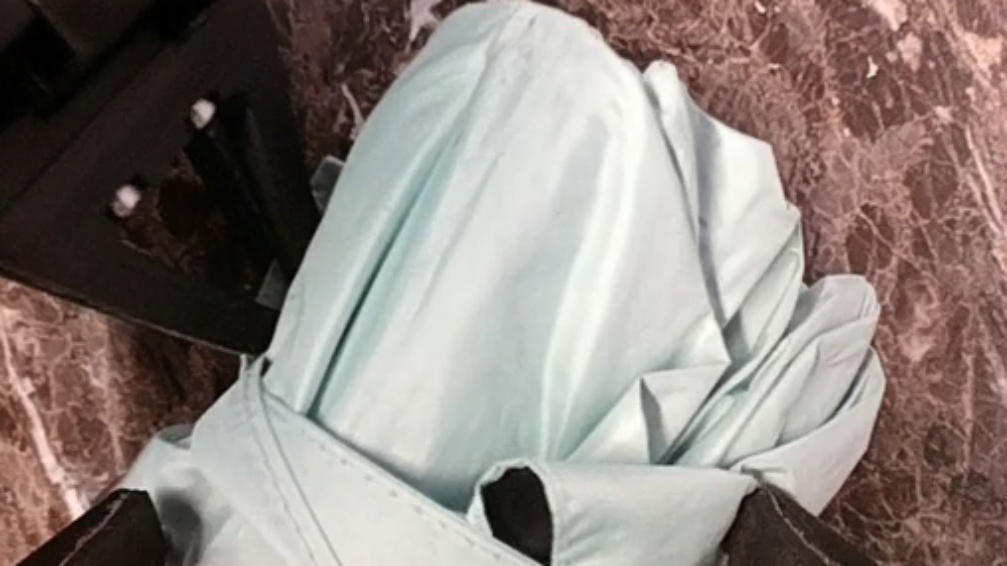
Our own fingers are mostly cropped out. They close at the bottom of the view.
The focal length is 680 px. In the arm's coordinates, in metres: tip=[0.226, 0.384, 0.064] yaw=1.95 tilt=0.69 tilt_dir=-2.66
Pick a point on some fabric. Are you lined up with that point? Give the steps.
Fabric: at (547, 283)
Where the gripper would land, going straight down: (445, 539)
Offset right in the image ≈ 0.015 m
Offset up in the image ≈ 0.038 m
Image right, in the arm's axes = (cos(yaw), sin(yaw)) = (cos(1.95), sin(1.95)) = (-0.370, 0.929)
Image up, in the arm's axes = (-sin(yaw), cos(yaw)) = (-0.929, -0.370)
Move = offset right · image right + offset up · image up = 0.015 · (-0.370, 0.929) + 0.038 · (-0.929, -0.370) = (-0.041, 0.000) m
Goal = tip + move = (0.226, 0.384) + (-0.041, 0.000) = (0.185, 0.384) m
Distance to move = √((-0.041)² + 0.000²) = 0.041 m
Lined up (within 0.02 m)? 0.041 ≥ 0.02, so no
